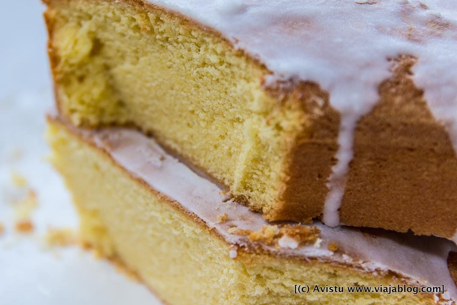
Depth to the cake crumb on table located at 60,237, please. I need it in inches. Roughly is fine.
10 in
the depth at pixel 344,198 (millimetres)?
174 mm
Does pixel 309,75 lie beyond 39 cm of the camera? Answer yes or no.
no
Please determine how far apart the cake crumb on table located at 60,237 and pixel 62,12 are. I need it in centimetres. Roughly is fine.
8 cm
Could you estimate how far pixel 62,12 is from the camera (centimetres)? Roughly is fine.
20 cm
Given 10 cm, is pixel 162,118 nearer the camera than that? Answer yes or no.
no
